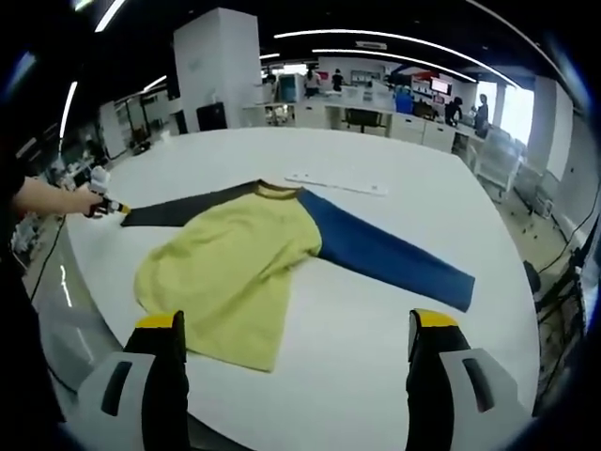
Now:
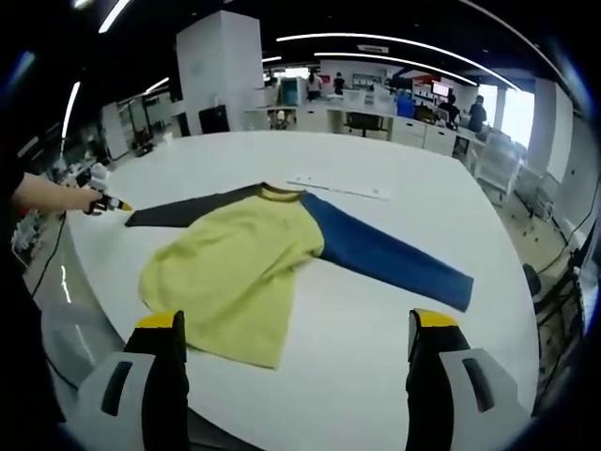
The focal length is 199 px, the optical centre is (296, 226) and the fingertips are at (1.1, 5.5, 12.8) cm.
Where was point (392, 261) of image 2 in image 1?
[391, 260]
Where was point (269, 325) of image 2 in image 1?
[264, 326]
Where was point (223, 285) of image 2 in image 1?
[219, 284]
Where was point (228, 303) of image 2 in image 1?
[224, 303]
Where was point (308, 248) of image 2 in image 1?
[305, 247]
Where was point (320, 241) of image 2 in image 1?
[318, 239]
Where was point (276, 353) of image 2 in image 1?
[271, 355]
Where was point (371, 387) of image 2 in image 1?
[369, 388]
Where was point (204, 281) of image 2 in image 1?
[199, 281]
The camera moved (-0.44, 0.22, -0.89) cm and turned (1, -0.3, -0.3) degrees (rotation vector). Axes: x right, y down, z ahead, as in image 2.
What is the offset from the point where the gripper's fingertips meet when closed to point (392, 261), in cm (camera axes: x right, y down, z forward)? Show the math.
Match in image 1: (391, 260)
Lens distortion: small
Corrected for the turn = (391, 260) rotated by (-1, 0.3, 0.3) degrees = (392, 264)
Disparity in y = 264 - 261 = 3 px, too small to triangulate
Depth: about 32.8 cm
Right of the camera: about 17.3 cm
Down from the camera: about 6.4 cm
Offset = (right, down, depth) - fingertips = (17.3, 6.4, 32.8) - (1.1, 5.5, 12.8) = (16.2, 0.9, 20.0) cm
Between the fingers? no
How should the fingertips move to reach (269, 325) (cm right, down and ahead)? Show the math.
Match in image 1: (264, 326)
Lens distortion: small
Corrected for the turn = (264, 326) rotated by (-1, 0.3, 0.3) degrees = (264, 330)
Disparity in x = 264 - 269 = -5 px, too small to triangulate
Depth: about 25.9 cm
Right of the camera: about -4.0 cm
Down from the camera: about 14.3 cm
Offset = (right, down, depth) - fingertips = (-4.0, 14.3, 25.9) - (1.1, 5.5, 12.8) = (-5.1, 8.8, 13.1) cm
Between the fingers? no
